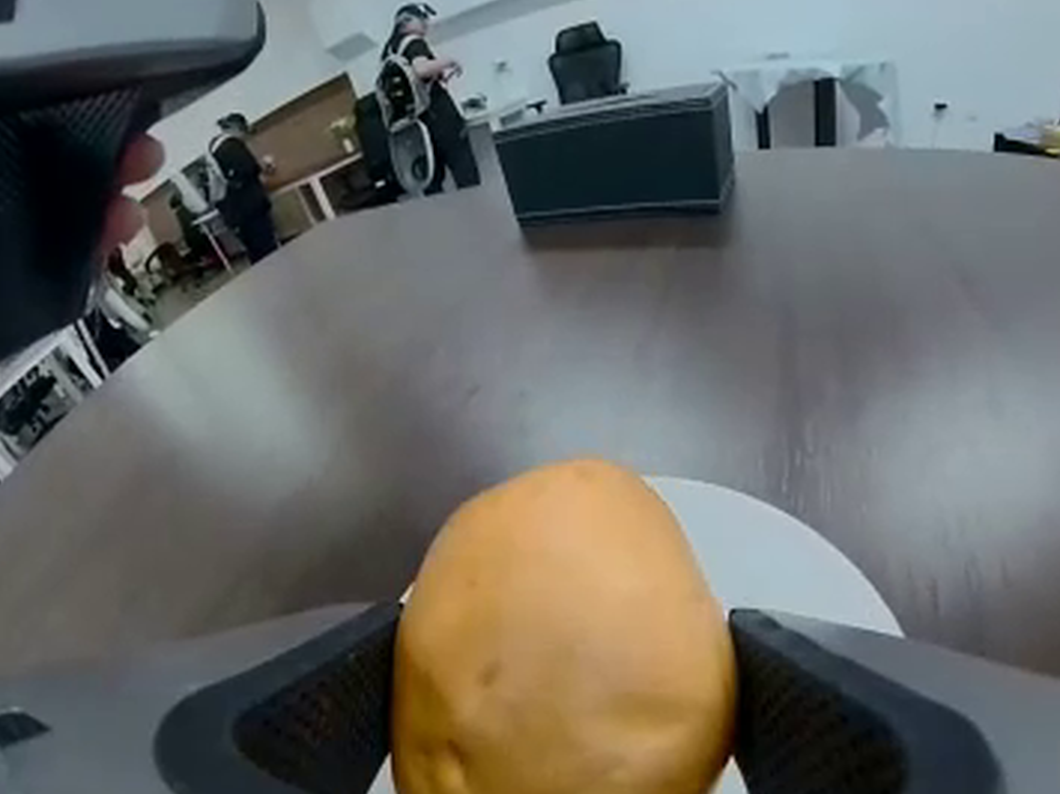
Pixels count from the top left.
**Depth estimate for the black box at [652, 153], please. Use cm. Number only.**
36.9

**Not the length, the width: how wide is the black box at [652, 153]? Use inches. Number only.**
4.0

